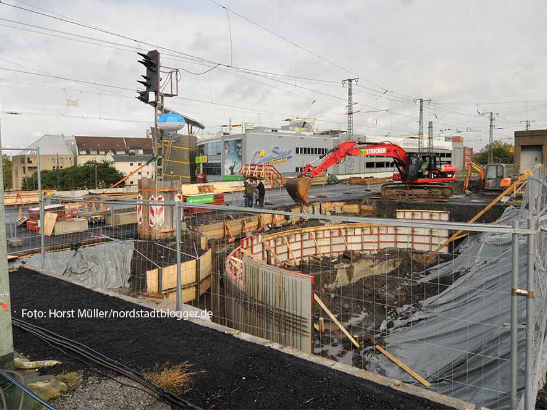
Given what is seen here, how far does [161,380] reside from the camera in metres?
3.35

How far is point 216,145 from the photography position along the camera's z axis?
53.5 meters

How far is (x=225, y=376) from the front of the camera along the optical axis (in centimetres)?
347

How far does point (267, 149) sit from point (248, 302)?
4344cm

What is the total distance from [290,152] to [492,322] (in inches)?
1854

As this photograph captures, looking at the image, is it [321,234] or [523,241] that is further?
[321,234]

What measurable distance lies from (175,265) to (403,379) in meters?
5.79

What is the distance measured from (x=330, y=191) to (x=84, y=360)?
94.4 ft

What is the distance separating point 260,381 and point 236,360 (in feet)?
1.54

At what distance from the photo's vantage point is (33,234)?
13.1 meters

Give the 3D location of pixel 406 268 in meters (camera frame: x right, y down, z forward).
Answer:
(6.03, 2.87, 16.35)

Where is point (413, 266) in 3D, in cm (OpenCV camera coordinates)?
(626, 274, 1608)

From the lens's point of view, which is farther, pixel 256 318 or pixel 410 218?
pixel 410 218

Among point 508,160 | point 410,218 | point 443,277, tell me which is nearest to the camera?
point 443,277

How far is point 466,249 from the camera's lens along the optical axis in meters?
13.1

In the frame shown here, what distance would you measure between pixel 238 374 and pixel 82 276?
716 cm

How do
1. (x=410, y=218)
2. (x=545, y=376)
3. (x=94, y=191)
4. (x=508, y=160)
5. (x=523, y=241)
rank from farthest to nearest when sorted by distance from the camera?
(x=508, y=160) → (x=94, y=191) → (x=410, y=218) → (x=523, y=241) → (x=545, y=376)

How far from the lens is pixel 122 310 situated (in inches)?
201

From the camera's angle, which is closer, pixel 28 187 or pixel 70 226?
pixel 70 226

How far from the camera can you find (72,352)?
157 inches

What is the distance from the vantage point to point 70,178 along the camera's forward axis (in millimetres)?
54687

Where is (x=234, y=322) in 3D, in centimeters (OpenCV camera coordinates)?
(-76, 230, 717)

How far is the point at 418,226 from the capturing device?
10.3 ft
